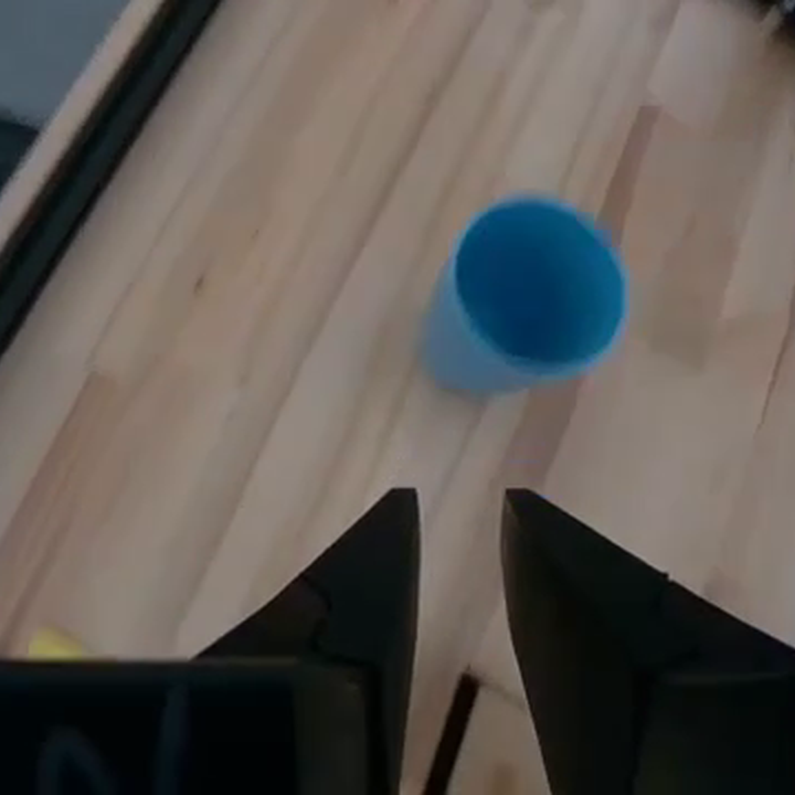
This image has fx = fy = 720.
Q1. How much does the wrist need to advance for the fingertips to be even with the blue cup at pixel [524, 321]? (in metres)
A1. about 0.277m

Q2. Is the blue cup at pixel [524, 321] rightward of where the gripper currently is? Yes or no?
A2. yes

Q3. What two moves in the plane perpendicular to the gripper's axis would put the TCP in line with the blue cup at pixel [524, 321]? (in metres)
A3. right 0.052m, down 0.033m

